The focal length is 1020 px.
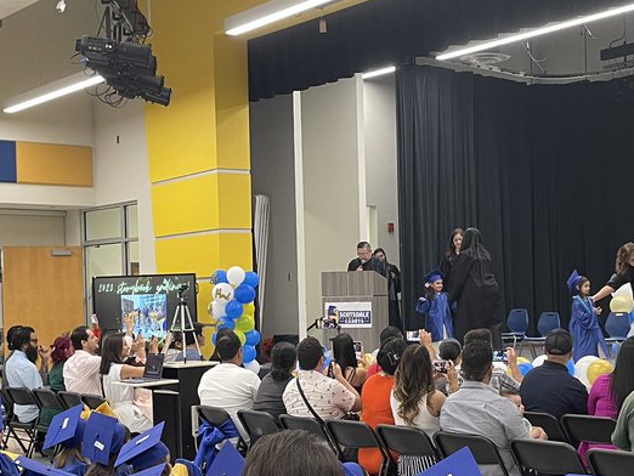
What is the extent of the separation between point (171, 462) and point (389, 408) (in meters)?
2.63

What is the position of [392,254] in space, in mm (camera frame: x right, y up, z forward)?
(1101, -250, 14891)

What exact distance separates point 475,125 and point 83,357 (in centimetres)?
901

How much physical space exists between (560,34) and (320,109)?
12.5 ft

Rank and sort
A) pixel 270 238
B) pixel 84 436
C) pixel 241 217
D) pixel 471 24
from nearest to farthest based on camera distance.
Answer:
pixel 84 436, pixel 471 24, pixel 241 217, pixel 270 238

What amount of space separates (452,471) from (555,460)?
2.13 meters

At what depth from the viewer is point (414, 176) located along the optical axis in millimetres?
14613

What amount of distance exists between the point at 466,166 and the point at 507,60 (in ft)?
5.64

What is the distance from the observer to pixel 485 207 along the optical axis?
15.9 meters

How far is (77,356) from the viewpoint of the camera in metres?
8.36

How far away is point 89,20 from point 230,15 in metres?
4.00

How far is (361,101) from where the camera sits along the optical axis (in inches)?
577

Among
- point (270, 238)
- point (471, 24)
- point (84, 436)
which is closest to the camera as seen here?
point (84, 436)

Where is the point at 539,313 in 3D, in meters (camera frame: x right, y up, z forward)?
(3.66, -1.26, 16.79)

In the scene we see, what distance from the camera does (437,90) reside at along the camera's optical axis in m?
15.1

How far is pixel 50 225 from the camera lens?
15729 mm

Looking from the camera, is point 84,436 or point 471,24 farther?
point 471,24

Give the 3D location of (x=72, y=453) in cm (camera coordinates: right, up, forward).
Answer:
(-106, -94, 435)

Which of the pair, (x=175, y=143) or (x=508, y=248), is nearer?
(x=175, y=143)

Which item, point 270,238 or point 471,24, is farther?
point 270,238

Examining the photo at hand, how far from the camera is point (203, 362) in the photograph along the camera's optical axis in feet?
30.3

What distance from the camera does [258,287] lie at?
1364 cm

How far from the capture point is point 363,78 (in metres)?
14.6
